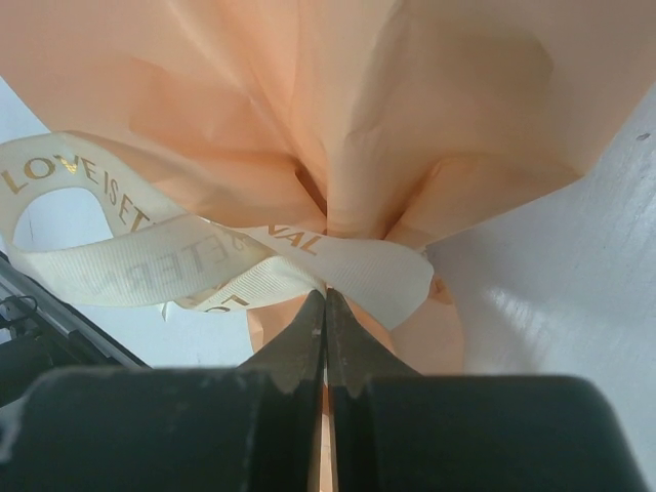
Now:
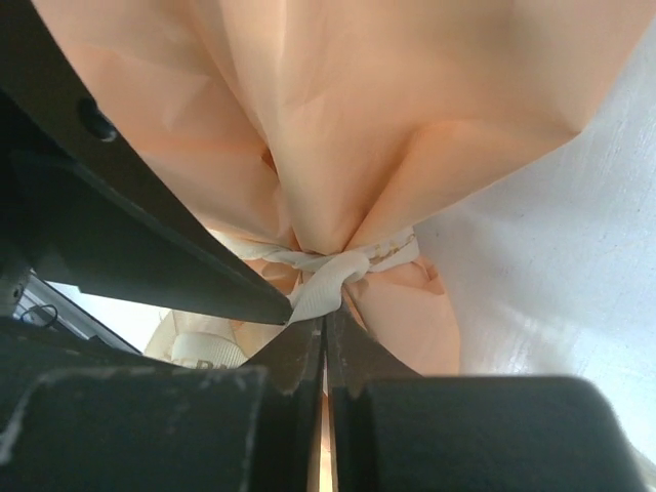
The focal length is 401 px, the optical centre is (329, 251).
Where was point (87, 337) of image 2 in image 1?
[67, 332]
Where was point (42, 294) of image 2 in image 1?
[23, 285]
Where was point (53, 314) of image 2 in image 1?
[33, 305]
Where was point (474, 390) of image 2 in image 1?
on the gripper
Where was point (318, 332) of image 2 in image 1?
on the gripper
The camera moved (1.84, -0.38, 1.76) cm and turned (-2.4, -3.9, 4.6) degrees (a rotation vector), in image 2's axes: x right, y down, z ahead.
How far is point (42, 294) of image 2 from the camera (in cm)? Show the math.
Same point in image 1: (23, 285)
Lens distortion: small
Corrected for the turn = (23, 285) rotated by (2.4, 3.9, -4.6) degrees = (68, 289)
Shift in x = 68 - 42 = 26 px
Pixels from centre = 68 - 329 = -261 px
Depth = (focal length × move right - pixels from centre × move ahead) / shift = (401 × 1.84 - (-261) × 1.76) / 26 = (737.84 - (-459.36)) / 26 = 1197.2 / 26 = 46.0 cm
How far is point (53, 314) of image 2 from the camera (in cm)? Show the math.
Same point in image 1: (33, 305)
Lens distortion: small
Corrected for the turn = (33, 305) rotated by (2.4, 3.9, -4.6) degrees = (79, 307)
Shift in x = 79 - 53 = 26 px
Pixels from centre = 79 - 329 = -250 px
Depth = (focal length × move right - pixels from centre × move ahead) / shift = (401 × 1.84 - (-250) × 1.76) / 26 = (737.84 - (-440)) / 26 = 1177.84 / 26 = 45.3 cm
